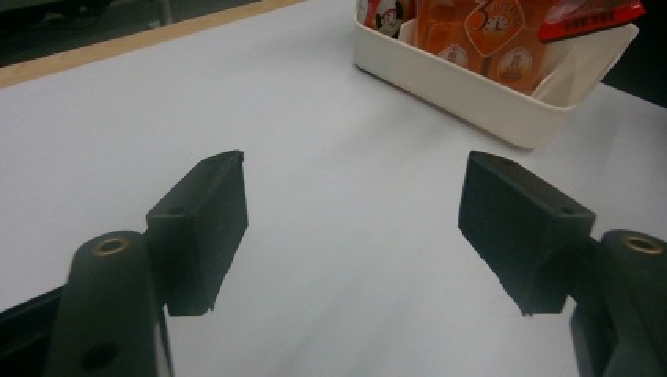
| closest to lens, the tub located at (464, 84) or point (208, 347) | point (208, 347) |
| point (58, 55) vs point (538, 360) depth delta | 158mm |
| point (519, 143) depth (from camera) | 305mm |
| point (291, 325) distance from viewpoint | 183mm |
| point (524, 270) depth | 81mm |
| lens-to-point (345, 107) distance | 327mm |
